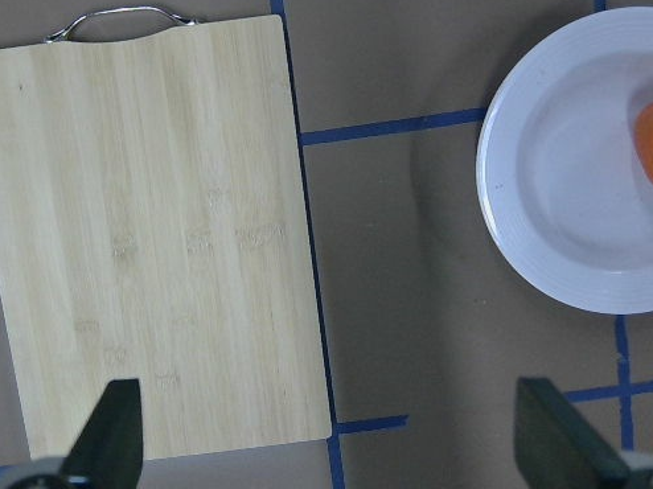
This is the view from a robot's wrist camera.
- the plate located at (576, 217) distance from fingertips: 37.6 centimeters
